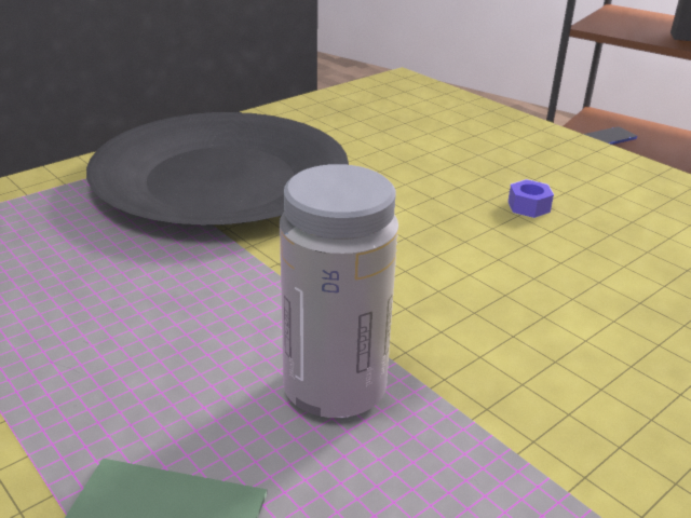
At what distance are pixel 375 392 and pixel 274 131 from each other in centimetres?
37.6

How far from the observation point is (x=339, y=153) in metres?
0.686

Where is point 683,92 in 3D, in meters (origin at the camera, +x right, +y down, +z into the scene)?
(1.139, -0.561, 2.593)

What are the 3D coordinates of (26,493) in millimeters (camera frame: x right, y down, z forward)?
(-159, 117, 383)

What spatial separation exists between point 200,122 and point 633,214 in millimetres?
405

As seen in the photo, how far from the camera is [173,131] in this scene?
73.0cm

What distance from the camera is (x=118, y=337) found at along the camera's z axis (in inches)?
19.25

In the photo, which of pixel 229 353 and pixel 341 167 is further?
pixel 229 353

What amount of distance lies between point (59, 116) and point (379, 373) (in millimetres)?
606

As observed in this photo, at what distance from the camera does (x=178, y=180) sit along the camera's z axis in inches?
26.21

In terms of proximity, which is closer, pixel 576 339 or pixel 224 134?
pixel 576 339

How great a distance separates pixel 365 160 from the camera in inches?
28.40

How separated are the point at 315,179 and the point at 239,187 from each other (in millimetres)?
282

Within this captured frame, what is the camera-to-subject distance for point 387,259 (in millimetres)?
384

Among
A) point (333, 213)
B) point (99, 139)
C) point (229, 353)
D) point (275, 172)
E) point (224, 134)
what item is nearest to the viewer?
point (333, 213)

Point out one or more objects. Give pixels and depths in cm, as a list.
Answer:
- nut [530, 199]: 62.9 cm
- plate [208, 166]: 69.1 cm
- jar [337, 288]: 37.9 cm

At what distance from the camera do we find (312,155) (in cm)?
69.8

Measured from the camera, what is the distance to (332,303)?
0.384 metres
